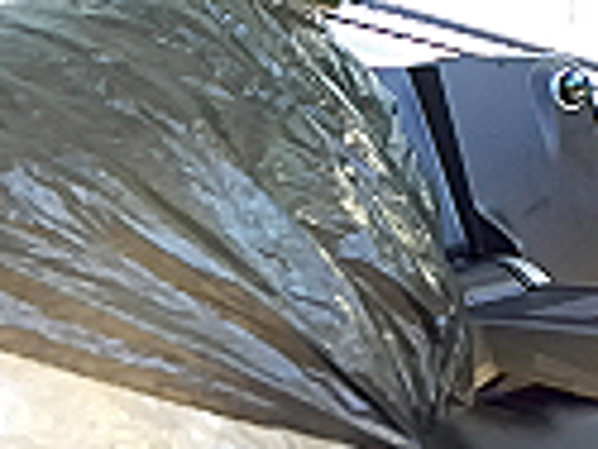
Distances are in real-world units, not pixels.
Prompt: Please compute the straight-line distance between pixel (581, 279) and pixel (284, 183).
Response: 19.4 inches

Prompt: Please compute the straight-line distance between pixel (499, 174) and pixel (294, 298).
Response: 17.2 inches

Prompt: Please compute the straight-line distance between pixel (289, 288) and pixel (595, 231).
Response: 20.7 inches

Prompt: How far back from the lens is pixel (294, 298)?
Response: 5.6 inches

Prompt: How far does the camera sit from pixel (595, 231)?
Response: 20.5 inches

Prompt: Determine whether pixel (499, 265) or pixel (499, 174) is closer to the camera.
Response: Pixel (499, 265)

